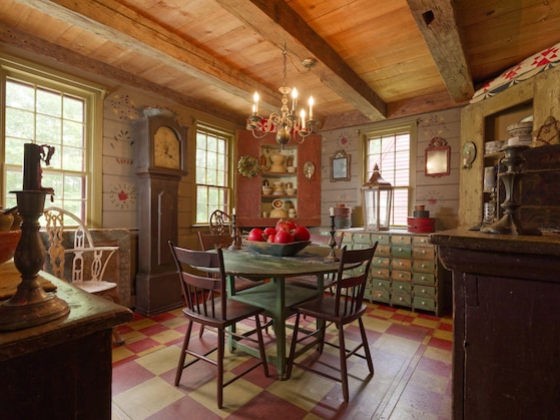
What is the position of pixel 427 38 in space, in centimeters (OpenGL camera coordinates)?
(111, 128, -219)

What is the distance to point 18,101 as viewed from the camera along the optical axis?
9.09 feet

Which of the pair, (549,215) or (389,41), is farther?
(389,41)

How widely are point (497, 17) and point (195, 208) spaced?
378cm

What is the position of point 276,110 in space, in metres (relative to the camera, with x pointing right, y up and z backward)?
(-0.04, 1.33, -3.97)

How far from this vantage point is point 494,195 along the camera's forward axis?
64.2 inches

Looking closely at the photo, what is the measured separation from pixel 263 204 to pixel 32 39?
10.8 ft

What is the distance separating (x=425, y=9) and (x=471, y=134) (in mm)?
2065

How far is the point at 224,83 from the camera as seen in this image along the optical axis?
3155 mm

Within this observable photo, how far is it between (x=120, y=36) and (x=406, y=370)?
3.44 m

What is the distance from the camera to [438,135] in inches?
153

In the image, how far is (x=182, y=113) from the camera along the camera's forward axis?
13.1 feet

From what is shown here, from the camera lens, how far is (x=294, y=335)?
214 centimetres

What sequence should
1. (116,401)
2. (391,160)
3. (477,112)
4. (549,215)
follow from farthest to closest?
(391,160) > (477,112) > (116,401) > (549,215)

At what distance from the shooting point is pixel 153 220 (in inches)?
135

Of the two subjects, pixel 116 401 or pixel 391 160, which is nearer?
pixel 116 401

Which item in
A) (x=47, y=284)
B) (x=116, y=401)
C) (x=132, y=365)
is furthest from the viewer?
(x=132, y=365)

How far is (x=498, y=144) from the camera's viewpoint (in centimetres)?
305

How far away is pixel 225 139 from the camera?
469cm

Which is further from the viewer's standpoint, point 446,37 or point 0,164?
point 0,164

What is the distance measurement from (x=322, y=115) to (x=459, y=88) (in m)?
2.04

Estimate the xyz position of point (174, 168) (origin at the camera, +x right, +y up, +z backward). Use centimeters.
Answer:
(-128, 50, -361)

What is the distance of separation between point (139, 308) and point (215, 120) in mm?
2733
